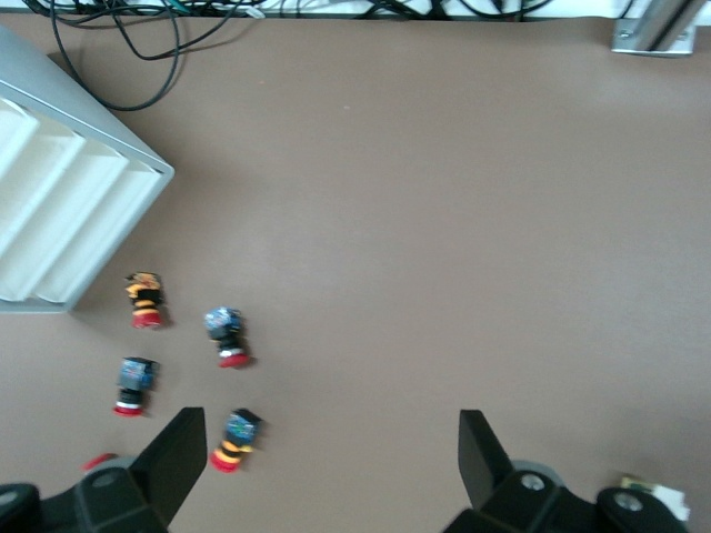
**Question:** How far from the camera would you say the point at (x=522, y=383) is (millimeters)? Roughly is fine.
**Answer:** Approximately 504 mm.

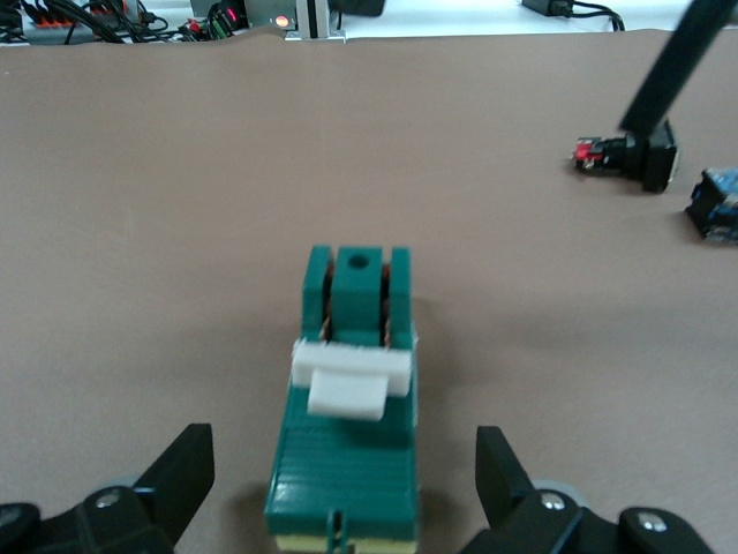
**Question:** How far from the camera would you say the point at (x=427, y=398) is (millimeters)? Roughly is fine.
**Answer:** Approximately 183 mm.

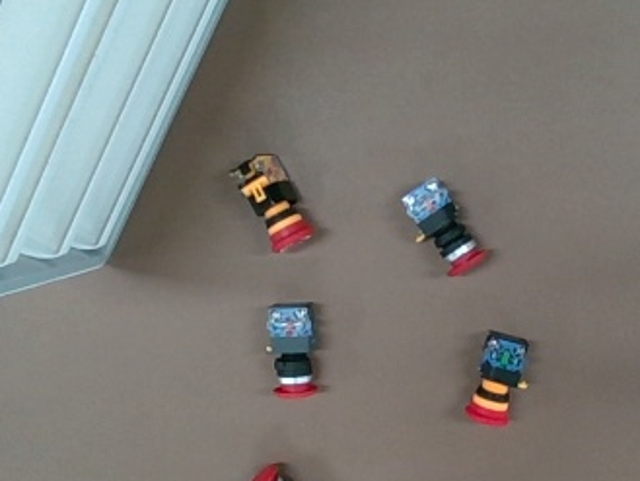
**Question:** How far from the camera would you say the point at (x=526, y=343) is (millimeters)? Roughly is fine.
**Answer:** Approximately 605 mm.

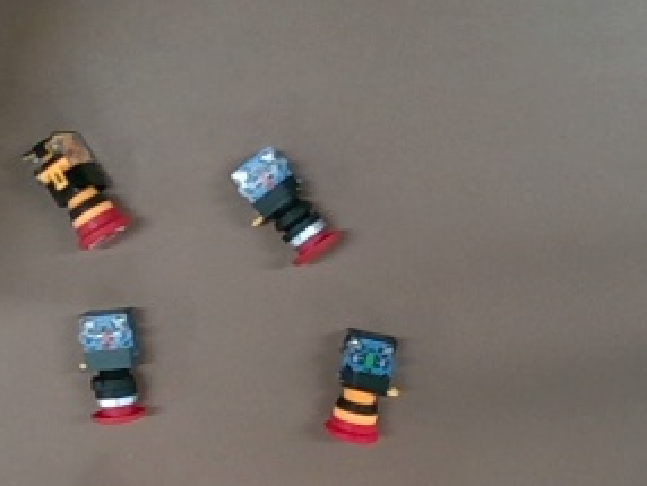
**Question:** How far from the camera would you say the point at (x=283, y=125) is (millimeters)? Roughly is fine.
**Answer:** Approximately 608 mm.

